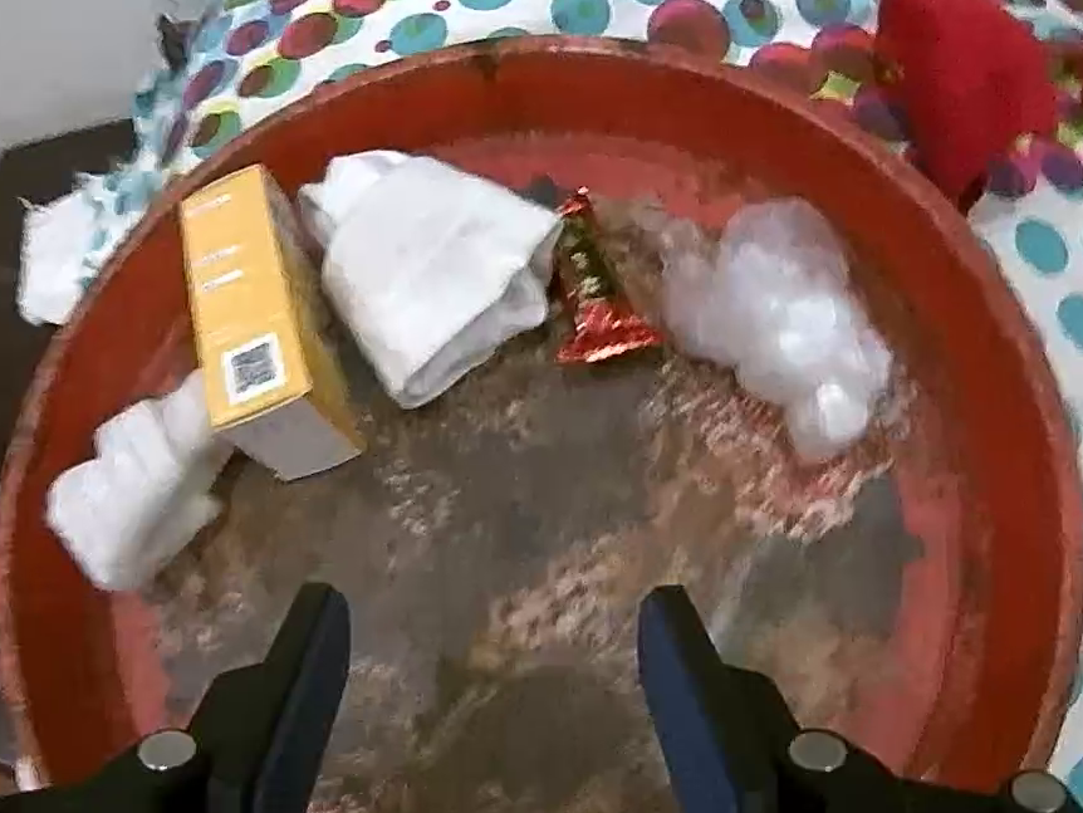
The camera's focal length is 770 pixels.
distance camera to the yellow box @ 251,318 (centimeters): 20.8
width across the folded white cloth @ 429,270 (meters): 0.063
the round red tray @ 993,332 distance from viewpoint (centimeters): 18.7
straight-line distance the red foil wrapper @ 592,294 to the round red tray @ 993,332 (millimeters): 121
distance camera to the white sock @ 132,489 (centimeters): 20.6
